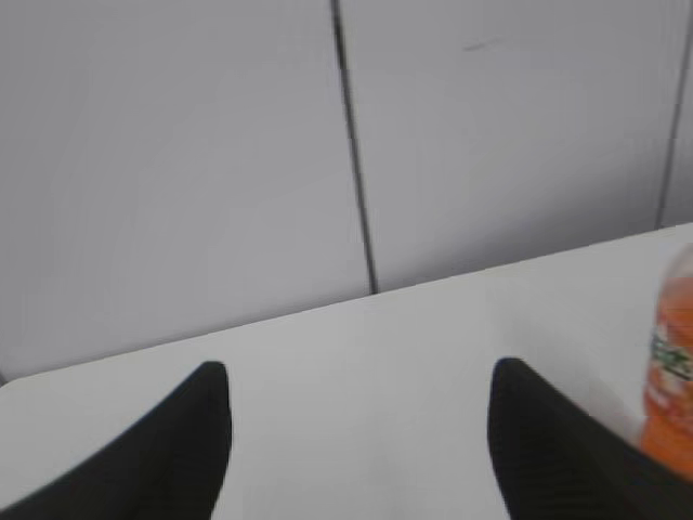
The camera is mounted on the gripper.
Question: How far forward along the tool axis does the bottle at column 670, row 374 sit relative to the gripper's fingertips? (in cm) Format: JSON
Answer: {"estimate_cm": 9.8}

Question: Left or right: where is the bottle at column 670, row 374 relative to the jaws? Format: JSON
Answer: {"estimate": "right"}

